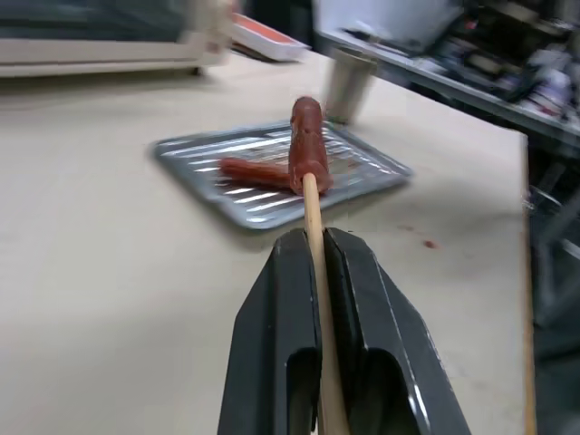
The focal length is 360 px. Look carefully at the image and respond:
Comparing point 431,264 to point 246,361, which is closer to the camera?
point 246,361

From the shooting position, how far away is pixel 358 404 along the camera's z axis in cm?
6.2

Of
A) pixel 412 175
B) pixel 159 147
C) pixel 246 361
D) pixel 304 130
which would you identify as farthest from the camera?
pixel 412 175

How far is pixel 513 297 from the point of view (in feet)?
0.814

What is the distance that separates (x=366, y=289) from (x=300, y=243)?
2.0cm

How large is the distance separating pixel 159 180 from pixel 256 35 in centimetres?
47.6

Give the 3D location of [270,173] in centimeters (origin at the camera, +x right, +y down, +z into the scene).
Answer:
(-1.1, -3.6, 26.9)

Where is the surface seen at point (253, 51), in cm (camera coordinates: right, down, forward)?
(-5.7, -31.2, 64.5)

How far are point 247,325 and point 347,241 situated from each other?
0.104 feet

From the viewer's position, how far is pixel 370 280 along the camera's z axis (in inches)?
2.78

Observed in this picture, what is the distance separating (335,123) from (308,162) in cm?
34.9

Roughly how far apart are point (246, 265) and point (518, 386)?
16.2cm

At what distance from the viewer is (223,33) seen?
1.386 feet

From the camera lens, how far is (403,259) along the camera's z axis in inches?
9.97

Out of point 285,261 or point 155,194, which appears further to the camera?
point 155,194

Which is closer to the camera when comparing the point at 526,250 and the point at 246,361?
the point at 246,361

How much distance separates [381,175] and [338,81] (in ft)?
0.536

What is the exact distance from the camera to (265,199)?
260 millimetres

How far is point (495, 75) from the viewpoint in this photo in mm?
270

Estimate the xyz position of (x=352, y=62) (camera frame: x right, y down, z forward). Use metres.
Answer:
(0.082, -0.192, 0.425)

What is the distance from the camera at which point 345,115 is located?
0.465 m

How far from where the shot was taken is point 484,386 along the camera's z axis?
0.600ft

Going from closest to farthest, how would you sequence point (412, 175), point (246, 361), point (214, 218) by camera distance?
point (246, 361) → point (214, 218) → point (412, 175)
